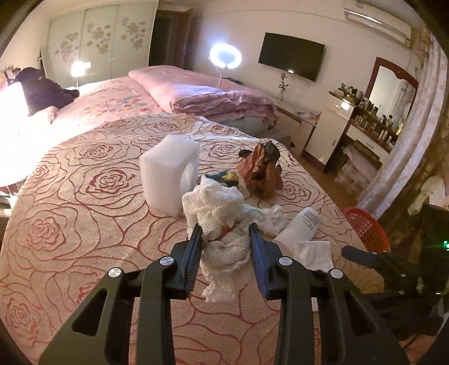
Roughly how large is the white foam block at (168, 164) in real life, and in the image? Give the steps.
Actual size: about 9.4 cm
Edges: (164, 213), (171, 134)
Size in the image = sqrt((171 - 164)^2 + (213 - 134)^2) = 79 px
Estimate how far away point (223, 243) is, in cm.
10.7
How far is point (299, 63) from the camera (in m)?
1.58
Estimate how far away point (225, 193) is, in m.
0.11
